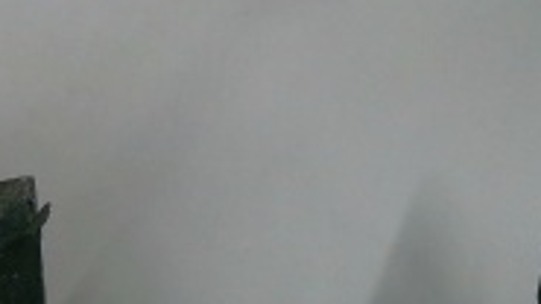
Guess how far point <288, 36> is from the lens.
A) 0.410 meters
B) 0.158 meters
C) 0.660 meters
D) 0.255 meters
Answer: B
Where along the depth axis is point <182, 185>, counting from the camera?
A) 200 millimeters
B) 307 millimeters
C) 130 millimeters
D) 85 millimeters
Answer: C
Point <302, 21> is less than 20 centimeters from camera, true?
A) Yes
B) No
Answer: A
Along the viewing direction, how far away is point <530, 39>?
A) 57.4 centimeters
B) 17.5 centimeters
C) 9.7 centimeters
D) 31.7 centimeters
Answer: B
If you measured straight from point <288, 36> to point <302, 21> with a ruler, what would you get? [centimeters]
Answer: 0.7 centimeters
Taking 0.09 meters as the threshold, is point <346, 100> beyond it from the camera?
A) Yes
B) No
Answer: A
